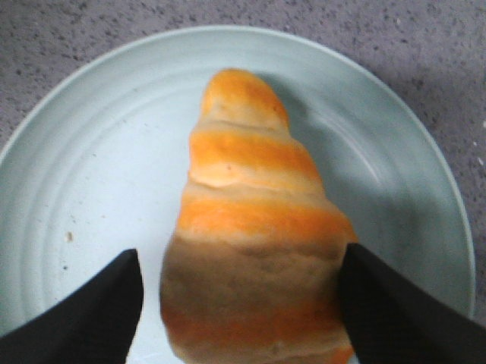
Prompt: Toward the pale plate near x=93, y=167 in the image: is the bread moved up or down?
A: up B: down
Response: A

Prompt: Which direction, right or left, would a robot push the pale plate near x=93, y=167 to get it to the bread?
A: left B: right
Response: B

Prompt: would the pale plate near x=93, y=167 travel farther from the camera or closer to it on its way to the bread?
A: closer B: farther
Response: A

